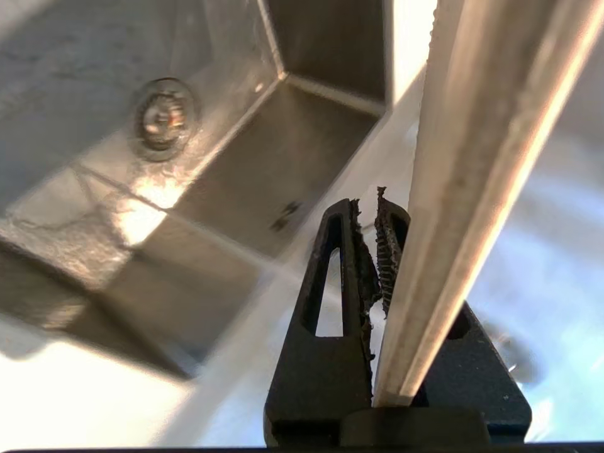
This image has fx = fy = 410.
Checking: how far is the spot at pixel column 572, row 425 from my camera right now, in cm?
48.6 cm
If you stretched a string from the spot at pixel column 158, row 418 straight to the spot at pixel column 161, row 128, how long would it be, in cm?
36.3 cm
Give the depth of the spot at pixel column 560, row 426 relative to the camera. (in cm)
48.7 cm
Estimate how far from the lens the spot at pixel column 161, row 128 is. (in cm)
56.4 cm
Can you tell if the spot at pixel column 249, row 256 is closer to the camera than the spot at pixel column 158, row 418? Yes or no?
No
